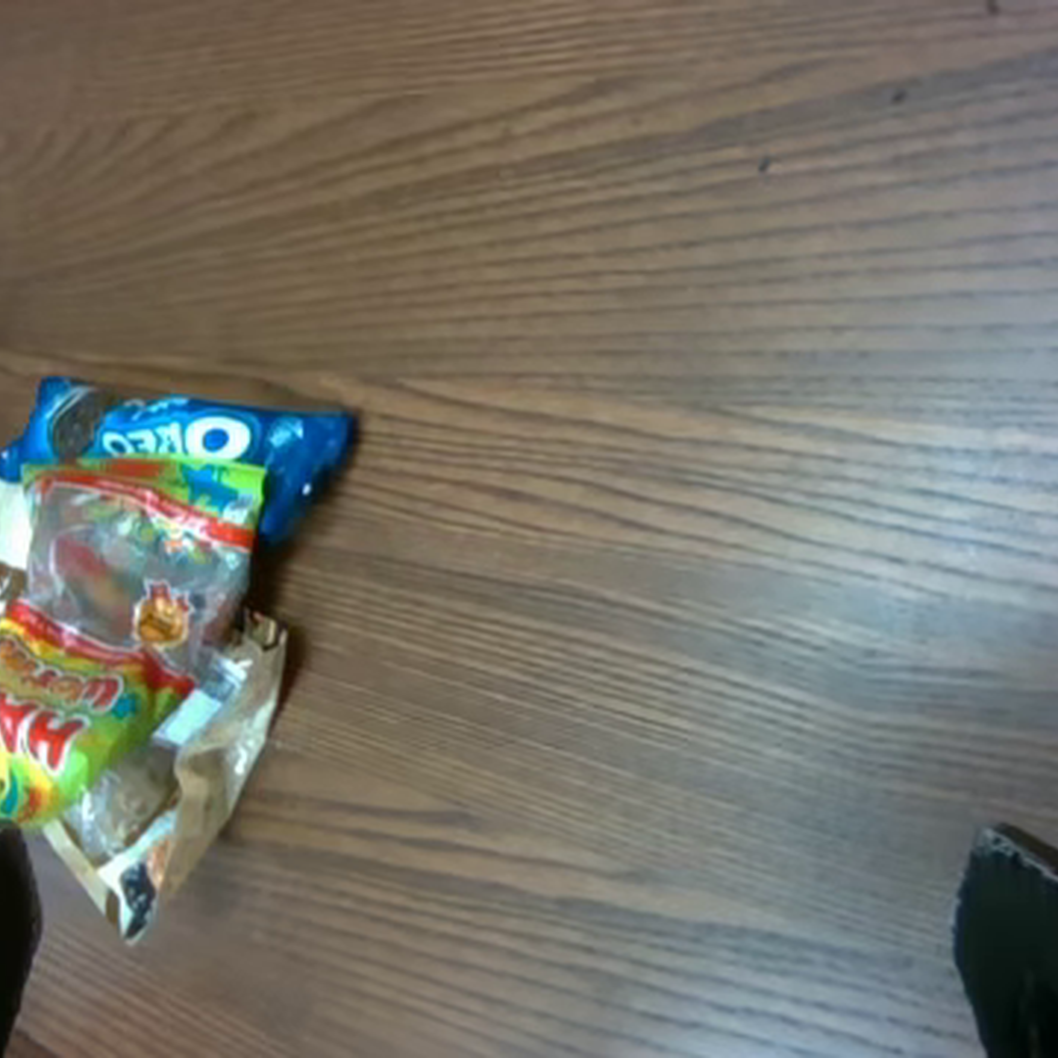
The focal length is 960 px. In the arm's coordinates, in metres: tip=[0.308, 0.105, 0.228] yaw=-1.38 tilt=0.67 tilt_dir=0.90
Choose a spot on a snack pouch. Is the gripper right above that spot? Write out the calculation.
Snack pouch: pixel (45, 700)
Where the gripper would land: (832, 677)
Error right in the picture ≈ -0.273 m
Error up in the picture ≈ -0.017 m
Picture right, in the arm's axes = (cos(yaw), sin(yaw)) = (cos(-1.38), sin(-1.38)) = (0.190, -0.982)
Picture up, in the arm's axes = (-sin(yaw), cos(yaw)) = (0.982, 0.190)
Move = error right * picture right + error up * picture up = -0.273 * (0.190, -0.982) + (-0.017) * (0.982, 0.190) = (-0.069, 0.265) m
New position = tip + move = (0.308, 0.105) + (-0.069, 0.265) = (0.239, 0.370) m
Distance to move = sqrt((-0.069)^2 + 0.265^2) = 0.274 m
Lined up (within 0.02 m)? 0.274 >= 0.02, so no
